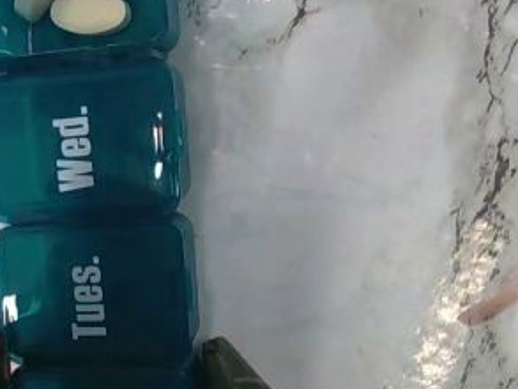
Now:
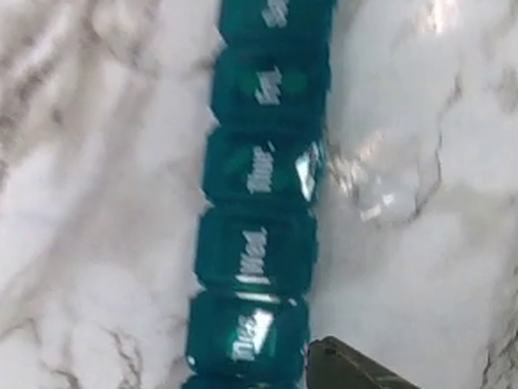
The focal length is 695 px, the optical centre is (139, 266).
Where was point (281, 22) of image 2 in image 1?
out of view
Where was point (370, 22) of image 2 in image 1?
out of view
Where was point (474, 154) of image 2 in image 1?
out of view
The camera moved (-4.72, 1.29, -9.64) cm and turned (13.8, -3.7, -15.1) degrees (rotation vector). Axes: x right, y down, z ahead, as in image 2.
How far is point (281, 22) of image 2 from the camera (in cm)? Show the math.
In image 1: out of view, so can't triangulate
Estimated depth ~ 23.5 cm
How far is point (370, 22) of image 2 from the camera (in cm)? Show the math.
In image 1: out of view, so can't triangulate
Estimated depth ~ 25.0 cm
